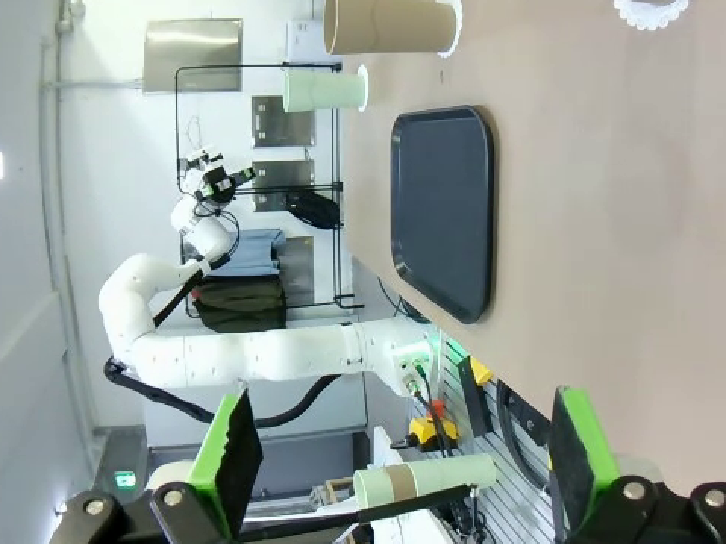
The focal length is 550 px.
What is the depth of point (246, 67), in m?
4.145
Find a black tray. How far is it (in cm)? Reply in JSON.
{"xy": [441, 182], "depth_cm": 73.0}
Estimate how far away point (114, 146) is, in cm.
395.1
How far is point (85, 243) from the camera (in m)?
4.017
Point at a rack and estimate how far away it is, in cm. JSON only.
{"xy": [344, 300], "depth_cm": 483.4}
